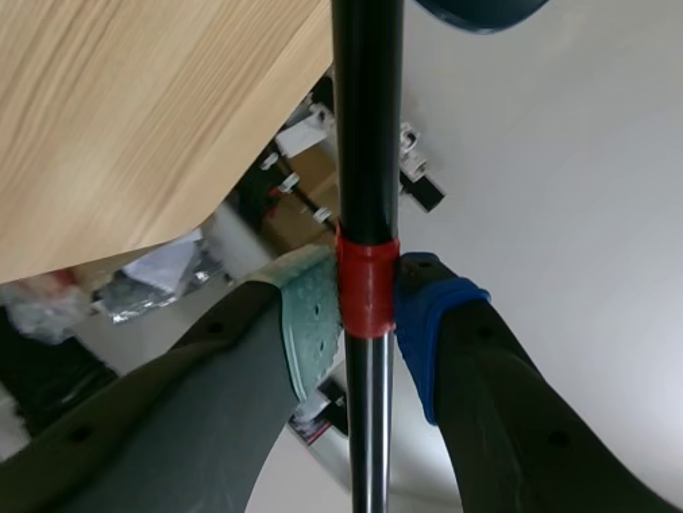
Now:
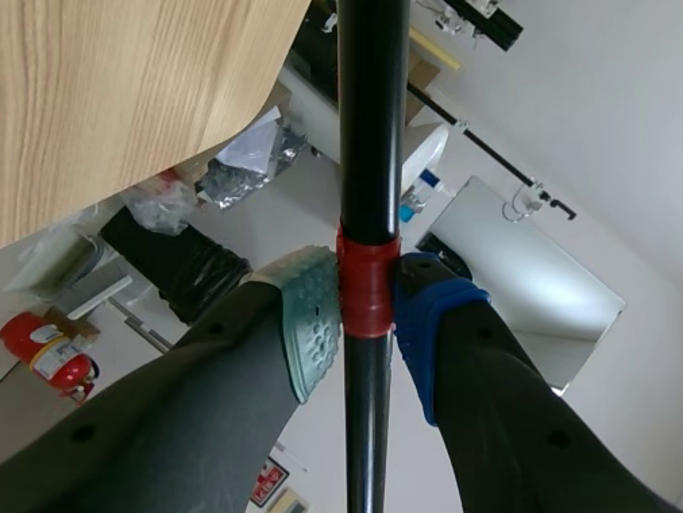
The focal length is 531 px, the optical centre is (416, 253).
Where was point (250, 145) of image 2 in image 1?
[164, 261]
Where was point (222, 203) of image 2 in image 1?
[117, 316]
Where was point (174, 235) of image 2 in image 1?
[53, 344]
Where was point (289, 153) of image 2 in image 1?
[201, 276]
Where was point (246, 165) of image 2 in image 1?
[154, 281]
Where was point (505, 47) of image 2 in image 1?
[428, 209]
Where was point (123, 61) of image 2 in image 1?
[102, 149]
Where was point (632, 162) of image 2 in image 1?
[532, 328]
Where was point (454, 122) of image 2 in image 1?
hidden
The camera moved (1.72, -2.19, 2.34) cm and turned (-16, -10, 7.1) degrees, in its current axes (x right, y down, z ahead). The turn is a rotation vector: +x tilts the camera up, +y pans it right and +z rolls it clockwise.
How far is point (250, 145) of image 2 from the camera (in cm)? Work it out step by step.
In image 1: (164, 261)
Lens distortion: small
Without the rotation = (164, 261) rotated by (16, 10, -7.1) degrees = (259, 139)
Shift in x = 259 - 250 = 9 px, too small to triangulate
Depth by eye ≈ 189.6 cm
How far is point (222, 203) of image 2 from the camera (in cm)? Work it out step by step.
In image 1: (117, 316)
Lens distortion: small
Without the rotation = (117, 316) rotated by (16, 10, -7.1) degrees = (230, 196)
Shift in x = 230 - 222 = 8 px, too small to triangulate
Depth by eye ≈ 188.9 cm
